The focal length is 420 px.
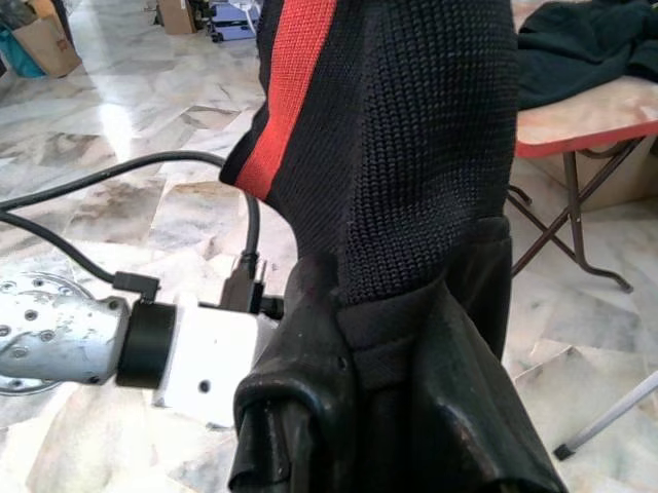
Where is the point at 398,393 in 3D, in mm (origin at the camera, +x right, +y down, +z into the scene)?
(11, 23, 63)

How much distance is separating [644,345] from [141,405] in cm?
126.3

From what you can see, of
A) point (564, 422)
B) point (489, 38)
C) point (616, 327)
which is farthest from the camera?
point (616, 327)

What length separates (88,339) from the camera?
0.218 meters

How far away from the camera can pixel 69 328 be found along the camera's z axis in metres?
0.215

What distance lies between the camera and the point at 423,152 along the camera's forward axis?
0.210 ft

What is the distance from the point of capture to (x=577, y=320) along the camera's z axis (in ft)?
3.605

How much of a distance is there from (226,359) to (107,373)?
0.067 metres

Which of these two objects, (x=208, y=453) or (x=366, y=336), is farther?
(x=208, y=453)

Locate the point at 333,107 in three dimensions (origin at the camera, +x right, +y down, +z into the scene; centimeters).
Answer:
(0.1, -3.1, 9.5)

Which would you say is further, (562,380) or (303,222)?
(562,380)

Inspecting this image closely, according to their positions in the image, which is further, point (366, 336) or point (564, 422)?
point (564, 422)

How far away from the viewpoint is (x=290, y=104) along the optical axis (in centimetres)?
10.7

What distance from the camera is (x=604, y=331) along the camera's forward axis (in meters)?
1.072

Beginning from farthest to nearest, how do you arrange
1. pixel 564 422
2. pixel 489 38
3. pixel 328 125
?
1. pixel 564 422
2. pixel 328 125
3. pixel 489 38

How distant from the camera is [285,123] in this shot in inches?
4.40

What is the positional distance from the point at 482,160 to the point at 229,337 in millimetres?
180

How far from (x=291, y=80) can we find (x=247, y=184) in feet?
0.151

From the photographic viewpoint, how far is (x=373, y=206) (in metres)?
0.064

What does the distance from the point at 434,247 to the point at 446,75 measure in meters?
0.026

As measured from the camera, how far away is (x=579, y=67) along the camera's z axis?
1.808 ft

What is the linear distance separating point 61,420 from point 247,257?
3.425 ft

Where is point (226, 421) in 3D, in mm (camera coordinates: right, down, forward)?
(-51, 90, 208)
